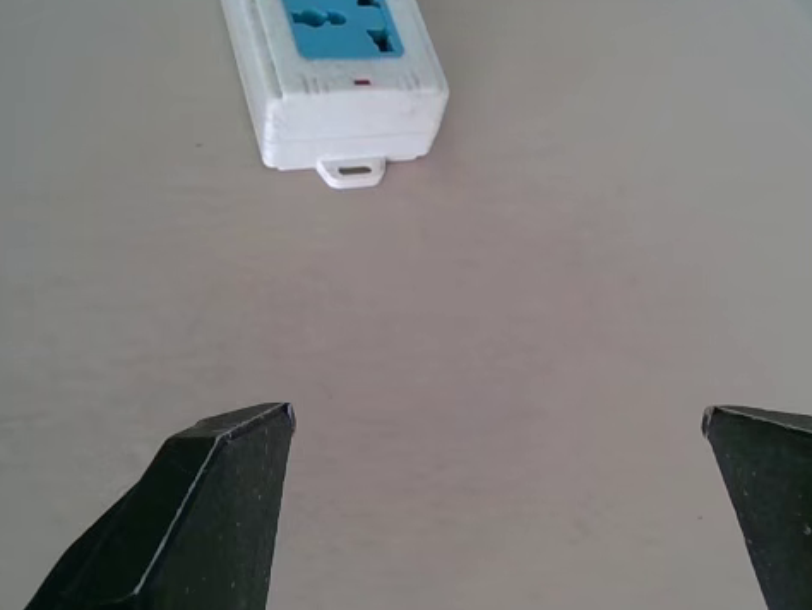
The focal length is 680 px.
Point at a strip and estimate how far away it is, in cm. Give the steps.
Pixel: (328, 43)
Opposite edges: (244, 79), (427, 30)
Size in pixels = √((427 − 244)² + (79 − 30)²) = 189 px
True size ≈ 6.4 cm
Distance from the camera = focal length × true size ÷ size in pixels = 680 × 6.4 ÷ 189 = 23.0 cm
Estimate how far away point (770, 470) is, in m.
0.087
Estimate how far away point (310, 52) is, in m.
0.208
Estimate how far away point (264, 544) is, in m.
0.090
